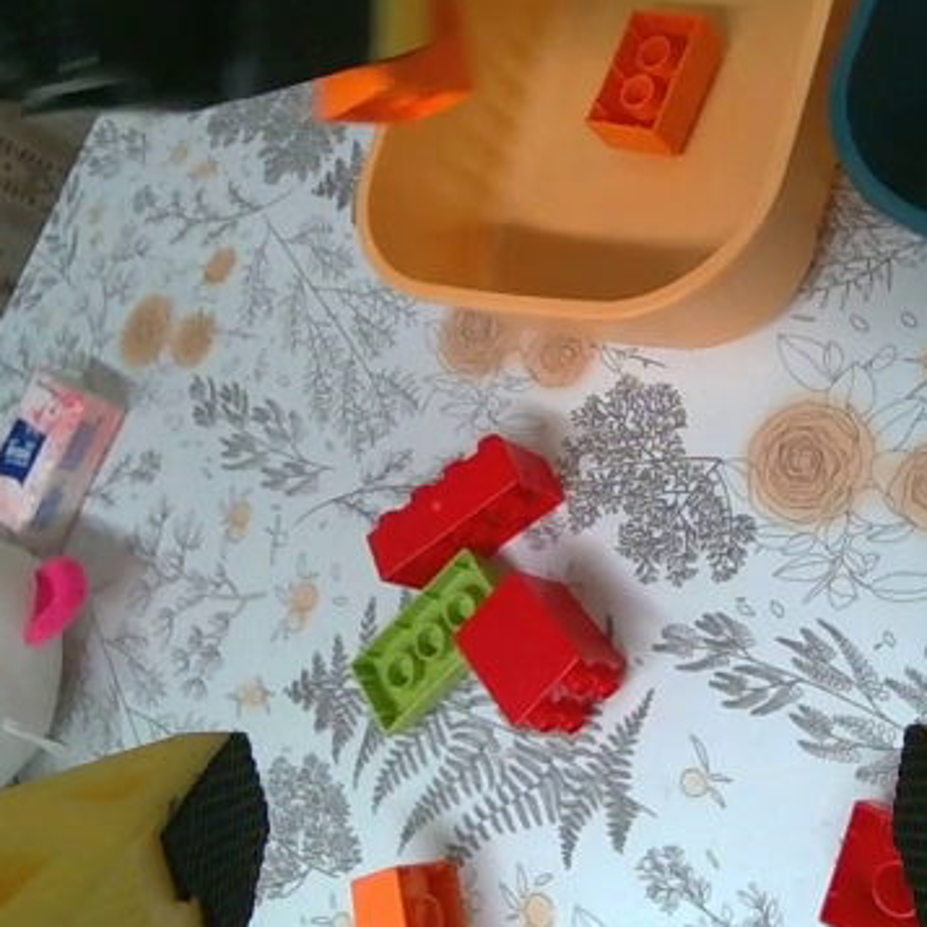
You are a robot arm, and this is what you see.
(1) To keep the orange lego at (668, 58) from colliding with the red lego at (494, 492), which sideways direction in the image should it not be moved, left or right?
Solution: left
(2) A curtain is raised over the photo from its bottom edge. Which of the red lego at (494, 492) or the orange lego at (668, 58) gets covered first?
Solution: the red lego
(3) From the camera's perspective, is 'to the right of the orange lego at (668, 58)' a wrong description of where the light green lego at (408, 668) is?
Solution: yes
